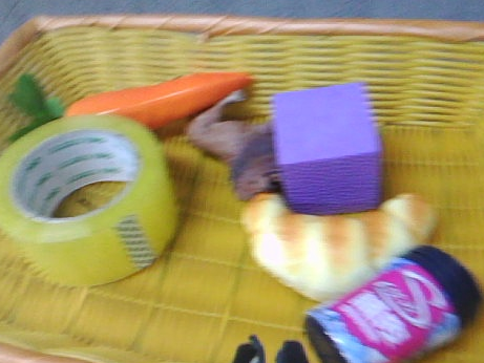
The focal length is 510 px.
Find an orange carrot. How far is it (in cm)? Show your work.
Location: (159, 104)
Opposite edges: (156, 84), (164, 124)
Apparent size = √((164 − 156)² + (124 − 84)²) = 41 px
True size ≈ 2.9 cm
Depth = focal length × true size / apparent size = 510 × 2.9 / 41 = 36.1 cm
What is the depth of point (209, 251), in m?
0.341
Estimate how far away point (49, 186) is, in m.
0.358
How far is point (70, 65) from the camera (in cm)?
42.9
